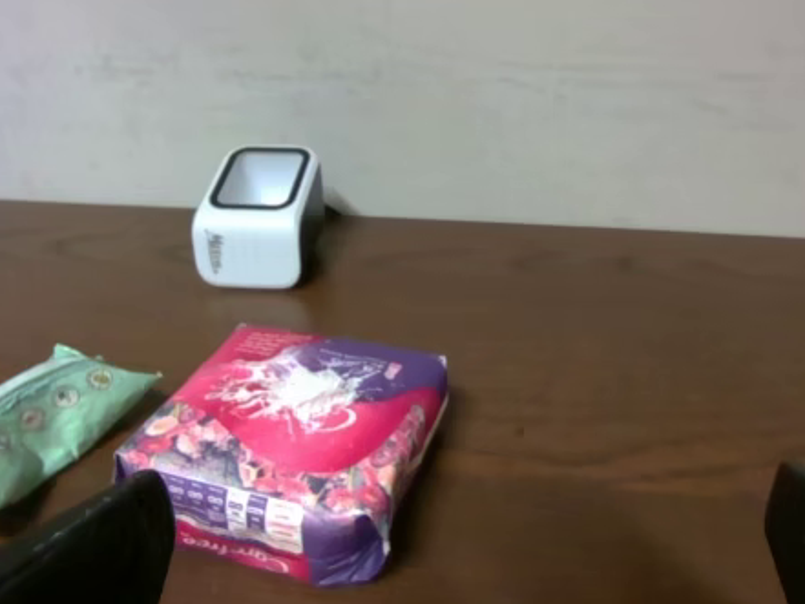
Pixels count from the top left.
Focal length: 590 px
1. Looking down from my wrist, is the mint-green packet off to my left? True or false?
true
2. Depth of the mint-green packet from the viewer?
approximately 12 in
